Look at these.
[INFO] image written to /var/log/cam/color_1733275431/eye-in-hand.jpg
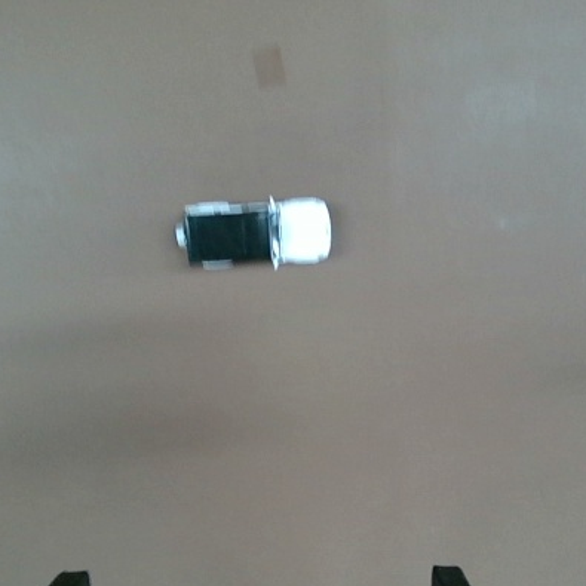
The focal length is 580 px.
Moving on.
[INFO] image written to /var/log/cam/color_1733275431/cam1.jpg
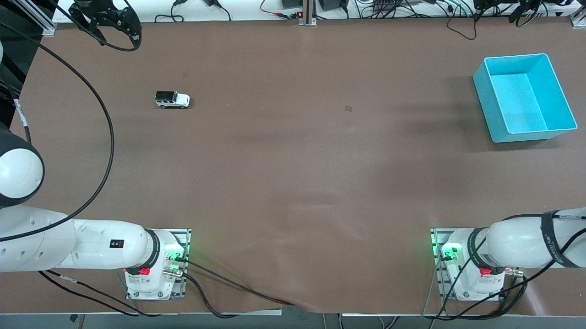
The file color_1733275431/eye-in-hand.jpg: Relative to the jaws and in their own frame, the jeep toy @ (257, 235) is three centimetres to the left, fourteen centimetres up and thirty-five centimetres forward.
